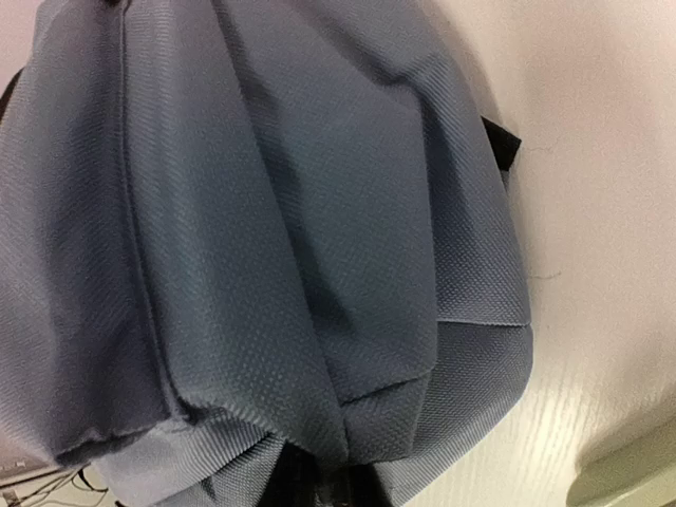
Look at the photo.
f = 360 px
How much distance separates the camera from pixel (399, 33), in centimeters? Estimated at 12.1 cm.
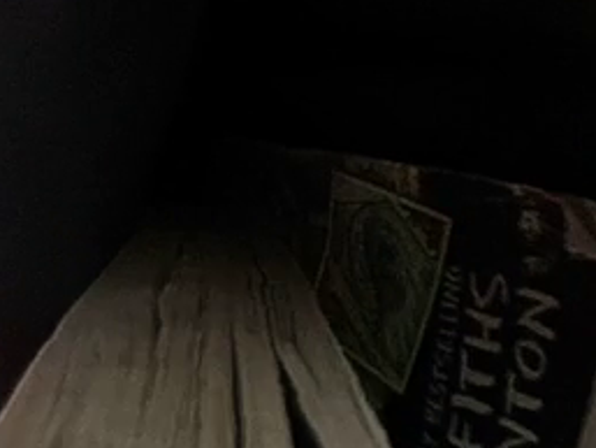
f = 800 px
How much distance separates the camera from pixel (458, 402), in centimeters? Estimated at 14.7 cm.
